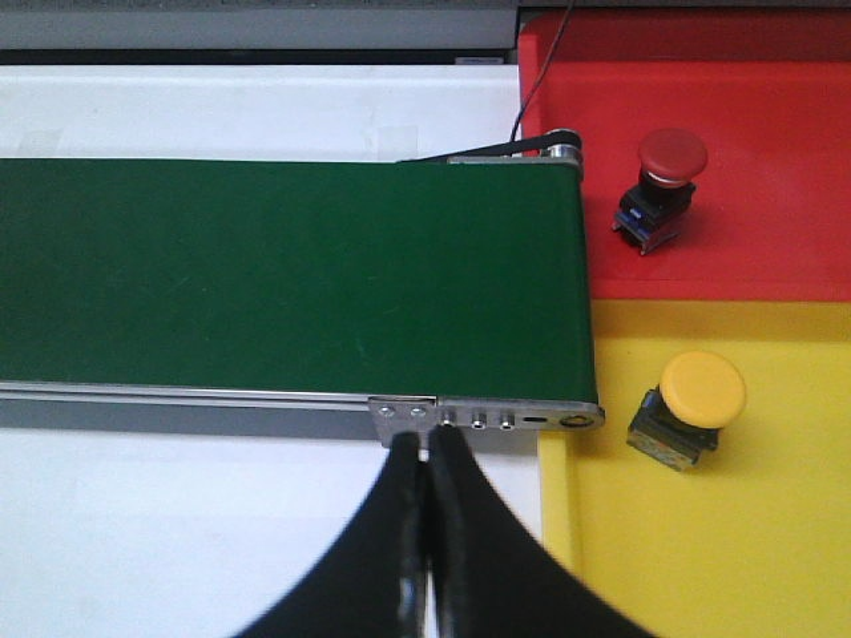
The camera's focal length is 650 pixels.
If the camera rolled a half turn around its lens axis, which side of the image would the yellow button at (701, 386) be on, left or right?
left
Would a gripper starting at the right edge of the image have less or more risk of hitting the yellow button at (701, 386) than one at the left edge?
more
If you guide a person sharing the camera's view toward the yellow tray at (725, 548) by clock directions, with 12 straight ahead, is it closer to 9 o'clock or 3 o'clock?
3 o'clock
